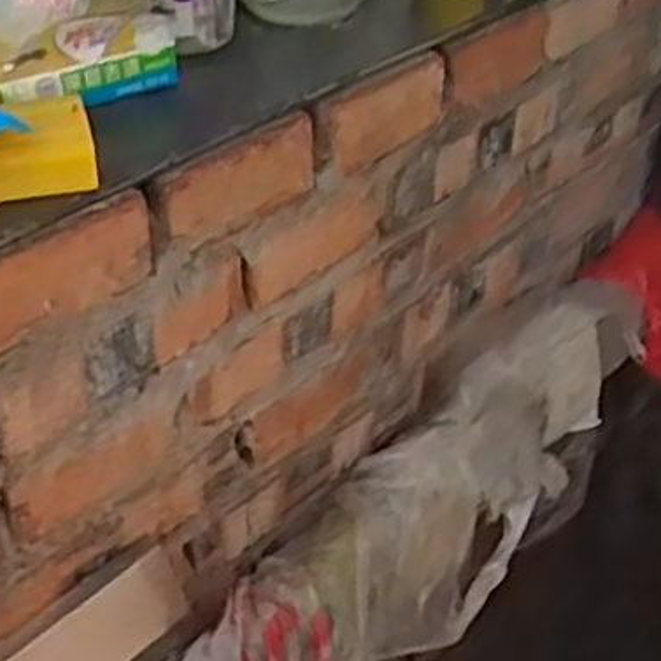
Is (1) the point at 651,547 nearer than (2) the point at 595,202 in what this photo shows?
No

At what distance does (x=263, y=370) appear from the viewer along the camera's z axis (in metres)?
0.744

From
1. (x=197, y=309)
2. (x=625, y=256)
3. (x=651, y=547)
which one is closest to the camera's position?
(x=197, y=309)

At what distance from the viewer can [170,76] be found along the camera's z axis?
25.97 inches

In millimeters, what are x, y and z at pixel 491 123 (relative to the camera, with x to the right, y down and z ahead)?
(120, -154, 825)

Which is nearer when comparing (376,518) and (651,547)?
(376,518)

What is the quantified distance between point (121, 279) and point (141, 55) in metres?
0.138

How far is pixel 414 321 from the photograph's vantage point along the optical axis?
0.861 meters

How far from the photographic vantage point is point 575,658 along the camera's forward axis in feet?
4.940

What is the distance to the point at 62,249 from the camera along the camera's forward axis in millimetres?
560

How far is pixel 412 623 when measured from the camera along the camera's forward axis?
0.795 meters

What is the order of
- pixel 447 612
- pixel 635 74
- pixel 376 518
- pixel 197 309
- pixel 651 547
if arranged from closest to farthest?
pixel 197 309, pixel 376 518, pixel 447 612, pixel 635 74, pixel 651 547

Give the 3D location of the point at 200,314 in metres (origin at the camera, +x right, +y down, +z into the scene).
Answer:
(-0.075, -0.010, 0.662)

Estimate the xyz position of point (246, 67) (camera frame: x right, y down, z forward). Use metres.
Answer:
(-0.057, -0.176, 0.748)

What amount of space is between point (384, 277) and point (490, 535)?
23.6 cm

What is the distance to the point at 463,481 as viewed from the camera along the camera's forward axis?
82.6cm

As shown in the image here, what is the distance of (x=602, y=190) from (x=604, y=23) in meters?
0.178

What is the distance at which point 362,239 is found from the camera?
30.03 inches

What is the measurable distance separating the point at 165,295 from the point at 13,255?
108mm

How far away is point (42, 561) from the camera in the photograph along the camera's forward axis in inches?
25.59

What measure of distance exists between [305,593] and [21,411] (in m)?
0.239

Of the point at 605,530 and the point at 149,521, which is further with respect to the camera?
the point at 605,530

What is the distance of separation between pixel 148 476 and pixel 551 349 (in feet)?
1.269
